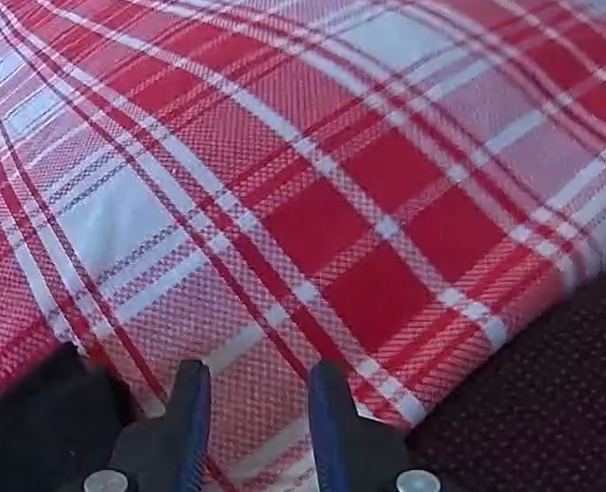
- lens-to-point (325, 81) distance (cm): 27
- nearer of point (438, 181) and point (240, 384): point (240, 384)
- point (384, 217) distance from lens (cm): 23
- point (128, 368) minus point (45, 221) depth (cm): -5
